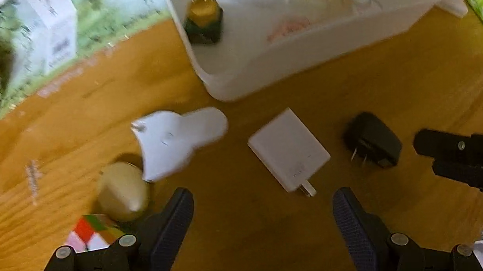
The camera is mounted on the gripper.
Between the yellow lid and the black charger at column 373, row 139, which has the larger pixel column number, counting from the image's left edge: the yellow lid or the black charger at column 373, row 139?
The black charger.
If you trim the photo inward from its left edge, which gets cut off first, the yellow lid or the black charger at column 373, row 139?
The yellow lid.
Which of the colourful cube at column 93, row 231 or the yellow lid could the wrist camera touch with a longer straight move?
The yellow lid.
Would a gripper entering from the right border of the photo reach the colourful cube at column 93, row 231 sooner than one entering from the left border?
No.
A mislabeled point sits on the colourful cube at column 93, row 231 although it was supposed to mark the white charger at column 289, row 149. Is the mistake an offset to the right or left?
Left.
